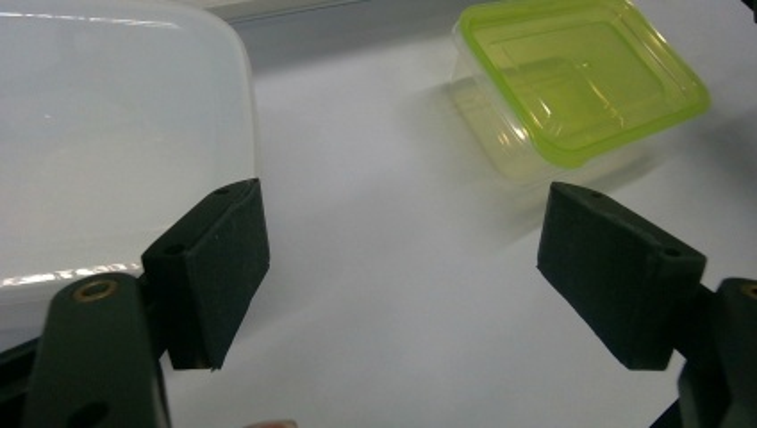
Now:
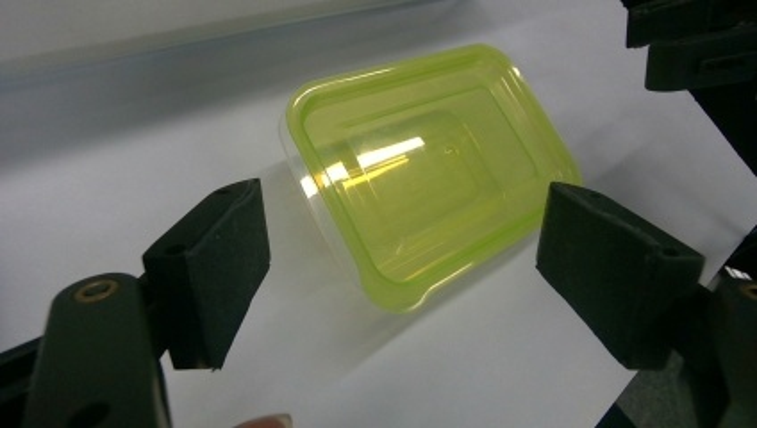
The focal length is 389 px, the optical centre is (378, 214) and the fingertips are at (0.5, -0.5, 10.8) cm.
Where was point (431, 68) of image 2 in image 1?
[561, 5]
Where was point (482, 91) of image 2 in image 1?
[605, 25]
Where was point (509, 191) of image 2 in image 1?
[632, 104]
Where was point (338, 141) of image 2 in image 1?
[496, 53]
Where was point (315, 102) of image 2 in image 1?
[476, 23]
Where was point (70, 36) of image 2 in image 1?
out of view
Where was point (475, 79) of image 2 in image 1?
[598, 16]
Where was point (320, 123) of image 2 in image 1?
[481, 39]
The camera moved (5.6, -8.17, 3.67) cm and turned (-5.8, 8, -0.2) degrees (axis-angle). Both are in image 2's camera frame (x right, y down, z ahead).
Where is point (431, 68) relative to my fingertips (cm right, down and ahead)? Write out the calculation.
Match in image 1: (561, 5)
Lens distortion: small
Corrected for the turn = (561, 5) rotated by (5.8, -8, 0.2) degrees = (508, -35)
Shift in y = -35 - 68 = -103 px
Pixels from centre = -35 - 214 = -249 px
Depth = (focal length * move down - pixels from centre * move ahead) / shift = (389 * (-8.17) - (-249) * 3.67) / (-103) = (-3178.13 - (-913.83)) / (-103) = -2264.3 / (-103) = 22.0 cm
Right of the camera = (x - centre x) * depth / focal length = (431 - 378) * 22.0 / 389 = 3.0 cm
Down from the camera = (y - centre y) * depth / focal length = (68 - 214) * 22.0 / 389 = -8.3 cm
Offset = (right, down, depth) - fingertips = (3.0, -8.3, 22.0) - (0.5, -0.5, 10.8) = (2.5, -7.8, 11.2) cm
Between the fingers? no
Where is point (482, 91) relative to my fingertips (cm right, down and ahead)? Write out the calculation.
Match in image 1: (605, 25)
Lens distortion: small
Corrected for the turn = (605, 25) rotated by (5.8, -8, 0.2) degrees = (548, -10)
Shift in y = -10 - 91 = -101 px
Pixels from centre = -10 - 214 = -224 px
Depth = (focal length * move down - pixels from centre * move ahead) / shift = (389 * (-8.17) - (-224) * 3.67) / (-101) = (-3178.13 - (-822.08)) / (-101) = -2356.05 / (-101) = 23.3 cm
Right of the camera = (x - centre x) * depth / focal length = (482 - 378) * 23.3 / 389 = 6.2 cm
Down from the camera = (y - centre y) * depth / focal length = (91 - 214) * 23.3 / 389 = -7.4 cm
Offset = (right, down, depth) - fingertips = (6.2, -7.4, 23.3) - (0.5, -0.5, 10.8) = (5.7, -6.9, 12.5) cm
Between the fingers? no
